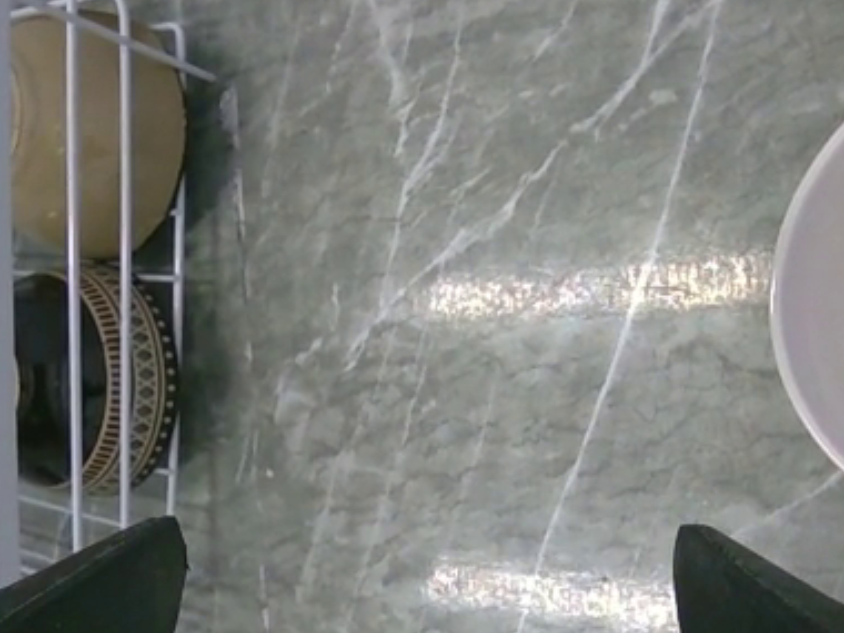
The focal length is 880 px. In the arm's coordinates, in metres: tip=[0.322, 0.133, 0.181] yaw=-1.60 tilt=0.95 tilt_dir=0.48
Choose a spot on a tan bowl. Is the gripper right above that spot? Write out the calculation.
Tan bowl: pixel (41, 38)
Where the gripper would land: (731, 454)
Error right in the image ≈ -0.259 m
Error up in the image ≈ 0.163 m
Image right, in the arm's axes = (cos(yaw), sin(yaw)) = (cos(-1.60), sin(-1.60)) = (-0.029, -1.000)
Image up, in the arm's axes = (-sin(yaw), cos(yaw)) = (1.000, -0.029)
Move = error right · image right + error up · image up = -0.259 · (-0.029, -1.000) + 0.163 · (1.000, -0.029) = (0.171, 0.254) m
Goal = tip + move = (0.322, 0.133) + (0.171, 0.254) = (0.493, 0.387) m
Distance to move = √(0.171² + 0.254²) = 0.306 m
Lined up (within 0.02 m)? 0.306 ≥ 0.02, so no
